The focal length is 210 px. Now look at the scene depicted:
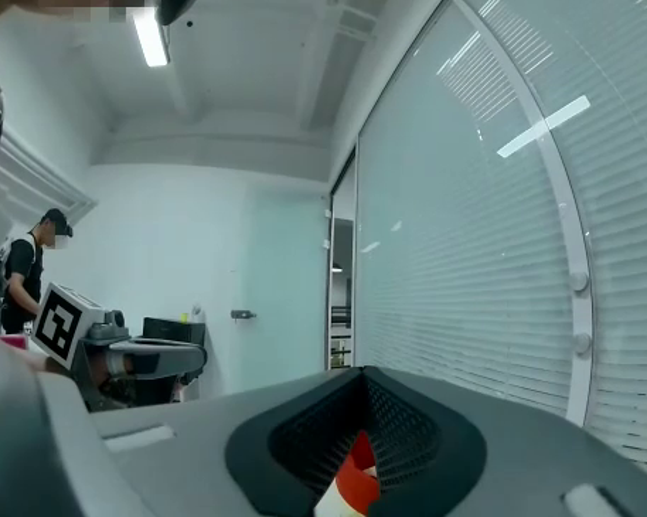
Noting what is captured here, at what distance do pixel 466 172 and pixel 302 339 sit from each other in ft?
6.354

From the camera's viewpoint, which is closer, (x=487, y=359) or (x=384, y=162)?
(x=487, y=359)

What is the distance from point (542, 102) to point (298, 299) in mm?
2081

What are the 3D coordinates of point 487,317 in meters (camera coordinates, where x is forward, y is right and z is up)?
(0.370, 0.355, -0.133)

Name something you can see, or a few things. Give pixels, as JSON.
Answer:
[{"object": "container", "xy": [360, 482]}, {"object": "person", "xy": [20, 276]}]

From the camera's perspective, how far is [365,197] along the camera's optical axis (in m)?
1.190

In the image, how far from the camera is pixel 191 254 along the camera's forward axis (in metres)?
1.970

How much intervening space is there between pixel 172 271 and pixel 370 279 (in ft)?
6.234

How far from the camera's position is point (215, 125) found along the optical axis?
2267mm

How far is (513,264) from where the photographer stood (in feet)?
1.054

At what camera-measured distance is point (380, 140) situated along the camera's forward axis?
1.053 meters

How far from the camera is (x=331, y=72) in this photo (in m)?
1.858

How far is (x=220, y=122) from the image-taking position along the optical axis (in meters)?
2.282

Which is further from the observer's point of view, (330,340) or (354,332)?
(330,340)

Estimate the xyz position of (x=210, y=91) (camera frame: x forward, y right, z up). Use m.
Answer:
(2.049, -1.386, 1.891)

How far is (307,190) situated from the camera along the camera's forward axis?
7.448ft

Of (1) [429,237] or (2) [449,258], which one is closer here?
(2) [449,258]

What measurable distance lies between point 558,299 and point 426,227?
44.1 centimetres
